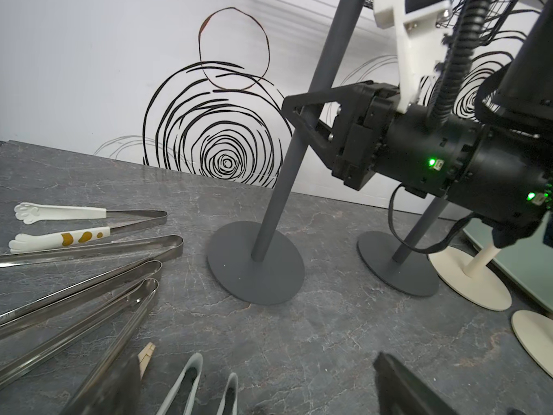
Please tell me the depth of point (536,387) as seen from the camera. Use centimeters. about 37.4 cm
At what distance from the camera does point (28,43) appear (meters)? about 0.395 m
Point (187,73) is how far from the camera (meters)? about 0.462 m
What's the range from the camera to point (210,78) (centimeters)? about 47.3 cm
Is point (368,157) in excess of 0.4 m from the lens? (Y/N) N
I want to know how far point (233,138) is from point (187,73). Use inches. about 5.3 in
